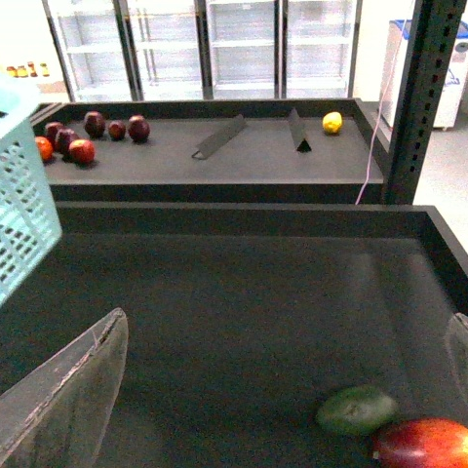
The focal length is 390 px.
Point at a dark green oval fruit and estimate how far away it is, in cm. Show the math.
Location: (358, 409)
Edges: (325, 429), (385, 394)
Span in pixels = √((385 - 325)² + (429 - 394)²) = 69 px
Physical span ≈ 8.6 cm
Distance = focal length × physical span / span in pixels = 390 × 8.6 / 69 = 48.6 cm
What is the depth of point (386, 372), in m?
0.56
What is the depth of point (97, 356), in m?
0.08
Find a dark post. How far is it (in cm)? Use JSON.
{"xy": [426, 97], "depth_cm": 71.5}
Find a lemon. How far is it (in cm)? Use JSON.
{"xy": [332, 123], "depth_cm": 138.0}
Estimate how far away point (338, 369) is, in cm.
56.9
